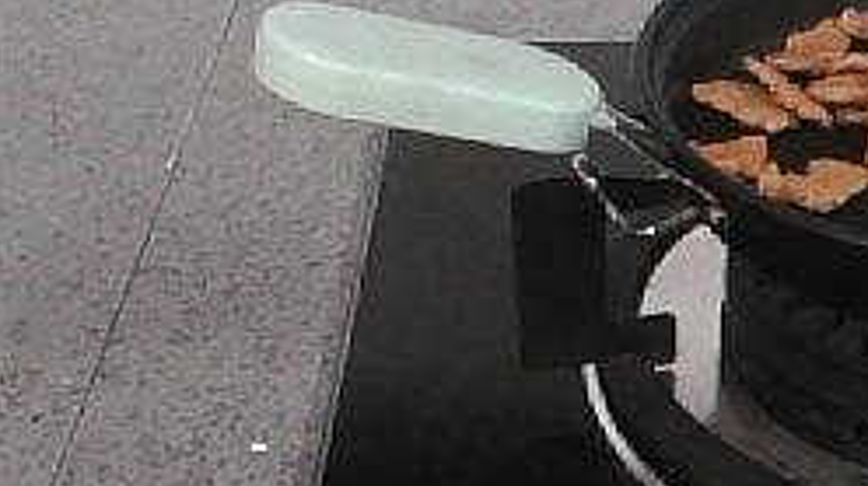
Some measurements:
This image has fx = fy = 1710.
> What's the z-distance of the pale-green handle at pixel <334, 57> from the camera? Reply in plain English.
Depth: 30.2 centimeters.
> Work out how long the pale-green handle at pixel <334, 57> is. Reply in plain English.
6.3 centimeters, roughly.
